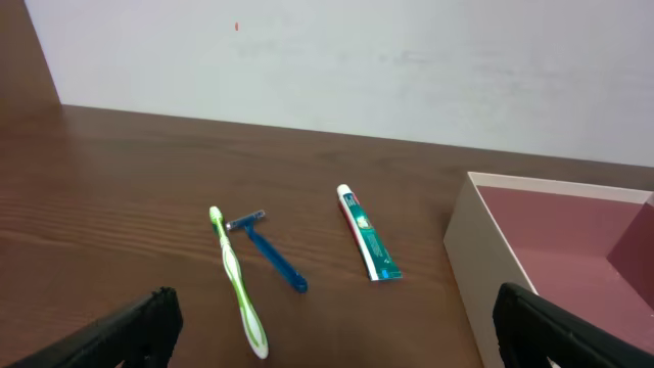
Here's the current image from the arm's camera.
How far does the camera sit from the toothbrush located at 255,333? approximately 25.1 centimeters
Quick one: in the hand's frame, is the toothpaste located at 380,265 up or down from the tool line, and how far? 14.1 centimeters down
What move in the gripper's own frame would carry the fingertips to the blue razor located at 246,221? 9.3 centimeters to the left, then 12.9 centimeters down, then 24.6 centimeters forward
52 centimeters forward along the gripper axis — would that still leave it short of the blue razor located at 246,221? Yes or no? no
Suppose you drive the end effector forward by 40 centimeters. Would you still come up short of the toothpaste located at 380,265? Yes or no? no
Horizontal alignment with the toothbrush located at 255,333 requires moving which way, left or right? left
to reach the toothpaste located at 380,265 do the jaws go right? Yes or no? yes
